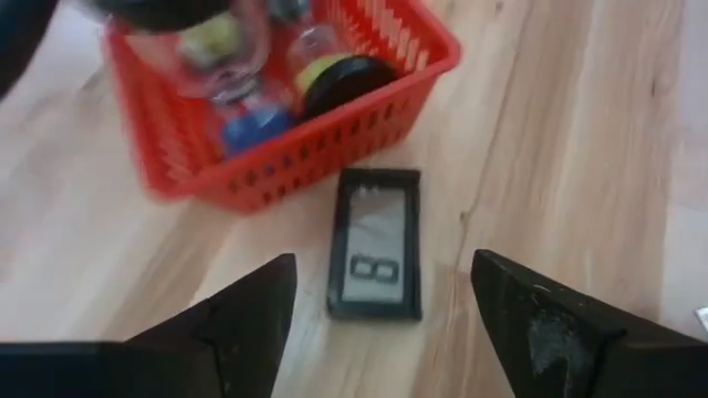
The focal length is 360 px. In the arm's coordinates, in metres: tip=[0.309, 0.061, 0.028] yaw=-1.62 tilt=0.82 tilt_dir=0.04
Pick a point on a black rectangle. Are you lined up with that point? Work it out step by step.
Black rectangle: at (377, 257)
Where the gripper would land if lowered vertically: (391, 288)
Gap right in the picture ≈ -0.005 m
Gap up in the picture ≈ 0.012 m
Picture right, in the arm's axes = (cos(yaw), sin(yaw)) = (cos(-1.62), sin(-1.62)) = (-0.049, -0.999)
Picture up, in the arm's axes = (-sin(yaw), cos(yaw)) = (0.999, -0.049)
Move = gap right × picture right + gap up × picture up = -0.005 × (-0.049, -0.999) + 0.012 × (0.999, -0.049) = (0.012, 0.004) m
Target = tip + move = (0.309, 0.061) + (0.012, 0.004) = (0.321, 0.065) m
Length of the move = √(0.012² + 0.004²) = 0.013 m
Lined up (within 0.02 m)? 0.013 < 0.02, so yes
